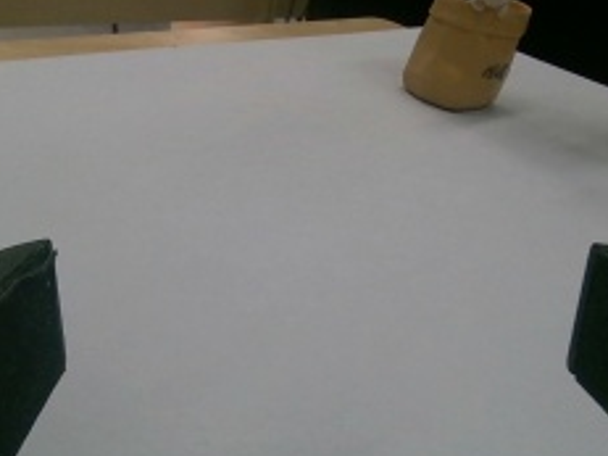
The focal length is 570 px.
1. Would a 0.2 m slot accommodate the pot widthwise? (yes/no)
Yes.
